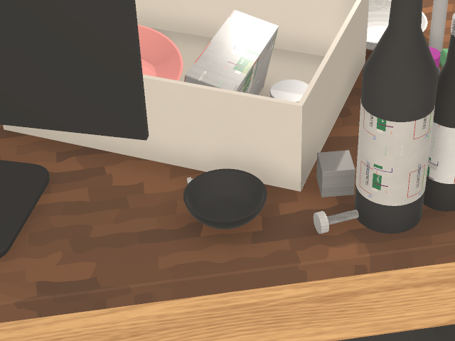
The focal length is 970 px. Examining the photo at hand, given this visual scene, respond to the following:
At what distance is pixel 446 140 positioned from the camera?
3.408 ft

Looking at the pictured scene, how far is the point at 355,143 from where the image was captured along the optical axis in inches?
47.43

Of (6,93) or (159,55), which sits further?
(159,55)

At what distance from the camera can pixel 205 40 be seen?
4.619 ft

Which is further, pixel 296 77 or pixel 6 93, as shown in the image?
pixel 296 77

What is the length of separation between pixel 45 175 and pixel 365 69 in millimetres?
411

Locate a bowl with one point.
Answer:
(225, 198)

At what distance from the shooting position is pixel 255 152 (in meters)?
1.12

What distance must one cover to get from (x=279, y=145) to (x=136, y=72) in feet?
0.73

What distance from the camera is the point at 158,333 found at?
193.4 centimetres

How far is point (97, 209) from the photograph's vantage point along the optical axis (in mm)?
1119

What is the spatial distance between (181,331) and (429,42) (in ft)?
2.79

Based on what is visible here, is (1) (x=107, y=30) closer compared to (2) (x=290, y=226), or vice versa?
(1) (x=107, y=30)

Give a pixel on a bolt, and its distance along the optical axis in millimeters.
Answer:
(325, 220), 1060 millimeters

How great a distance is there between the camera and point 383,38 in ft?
3.15

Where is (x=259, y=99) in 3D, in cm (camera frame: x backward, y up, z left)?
(-107.5, 7.9, -3.5)

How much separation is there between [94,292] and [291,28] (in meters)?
0.52

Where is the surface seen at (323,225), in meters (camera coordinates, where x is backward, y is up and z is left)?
(-1.059, -0.060, -0.104)

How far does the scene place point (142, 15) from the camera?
143.5cm
